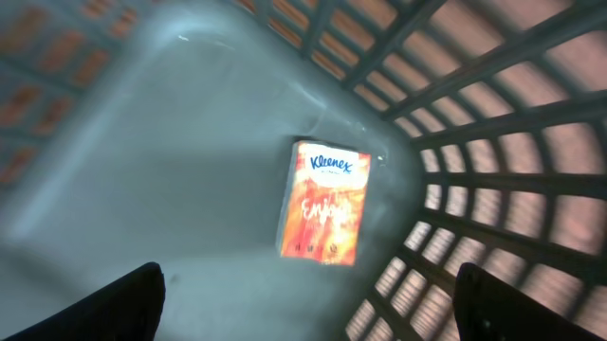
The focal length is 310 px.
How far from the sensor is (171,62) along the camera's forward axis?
211mm

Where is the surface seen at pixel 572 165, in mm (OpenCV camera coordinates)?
(106, -2, 121)

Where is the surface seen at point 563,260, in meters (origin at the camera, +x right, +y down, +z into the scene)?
(0.102, 0.035, 0.119)

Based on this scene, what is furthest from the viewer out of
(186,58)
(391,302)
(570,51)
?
(186,58)

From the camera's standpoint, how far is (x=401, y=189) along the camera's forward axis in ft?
0.75

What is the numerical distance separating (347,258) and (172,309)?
130 mm

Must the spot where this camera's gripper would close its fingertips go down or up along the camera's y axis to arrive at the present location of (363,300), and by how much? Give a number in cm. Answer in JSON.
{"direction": "down", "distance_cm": 5.5}

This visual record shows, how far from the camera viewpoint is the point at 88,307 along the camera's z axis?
6.5cm

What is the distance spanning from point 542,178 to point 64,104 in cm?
25.6

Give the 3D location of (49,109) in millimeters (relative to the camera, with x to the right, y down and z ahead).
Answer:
(-146, -36, 175)

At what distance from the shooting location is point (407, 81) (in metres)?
0.16

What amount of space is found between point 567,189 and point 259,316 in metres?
0.20

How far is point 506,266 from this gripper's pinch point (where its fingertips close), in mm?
106

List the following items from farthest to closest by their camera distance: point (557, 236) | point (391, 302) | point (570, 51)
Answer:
point (391, 302), point (557, 236), point (570, 51)

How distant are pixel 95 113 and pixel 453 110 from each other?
0.718ft

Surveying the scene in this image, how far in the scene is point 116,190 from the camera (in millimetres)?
209

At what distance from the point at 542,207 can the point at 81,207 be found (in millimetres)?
266

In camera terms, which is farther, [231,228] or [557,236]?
[231,228]

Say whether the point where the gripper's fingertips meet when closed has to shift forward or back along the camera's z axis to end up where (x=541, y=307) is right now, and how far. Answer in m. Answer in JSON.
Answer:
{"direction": "back", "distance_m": 0.030}

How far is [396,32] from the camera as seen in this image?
13.6 centimetres

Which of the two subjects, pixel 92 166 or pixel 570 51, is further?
pixel 92 166

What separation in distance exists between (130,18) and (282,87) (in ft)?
0.34

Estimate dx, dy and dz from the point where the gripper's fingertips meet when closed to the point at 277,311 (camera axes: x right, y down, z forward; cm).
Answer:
(-1.9, 6.8, 12.8)

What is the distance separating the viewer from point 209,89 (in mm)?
214

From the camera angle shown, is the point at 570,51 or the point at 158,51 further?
the point at 158,51

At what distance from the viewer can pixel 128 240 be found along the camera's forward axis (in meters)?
0.21

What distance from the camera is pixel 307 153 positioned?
19.8 centimetres
